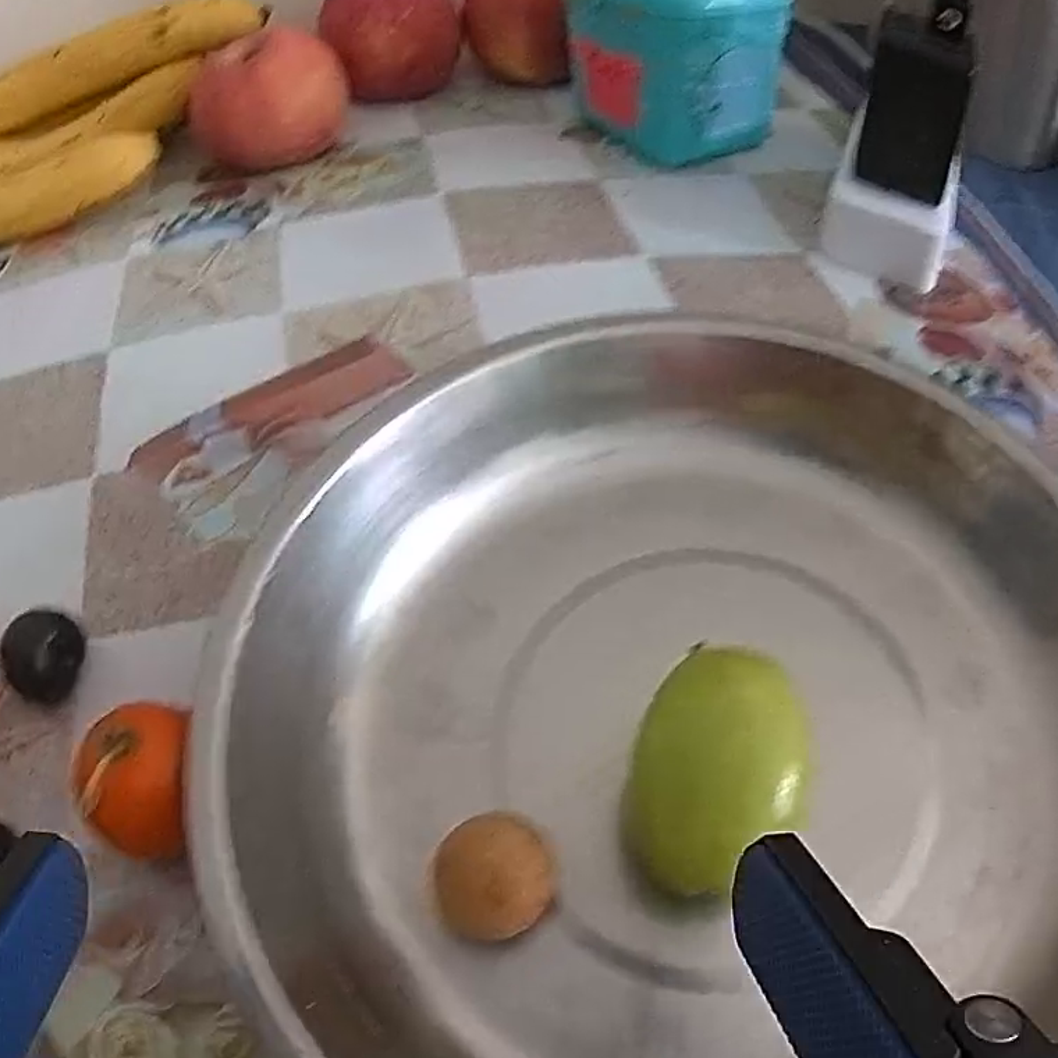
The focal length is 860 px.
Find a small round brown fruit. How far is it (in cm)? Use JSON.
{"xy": [492, 876], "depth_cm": 16.2}
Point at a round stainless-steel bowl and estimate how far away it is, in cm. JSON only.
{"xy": [966, 542], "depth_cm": 19.7}
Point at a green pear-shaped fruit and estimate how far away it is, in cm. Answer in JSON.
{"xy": [714, 764], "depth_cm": 15.2}
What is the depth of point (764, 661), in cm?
16.4
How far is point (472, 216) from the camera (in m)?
0.306
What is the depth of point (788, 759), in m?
0.151
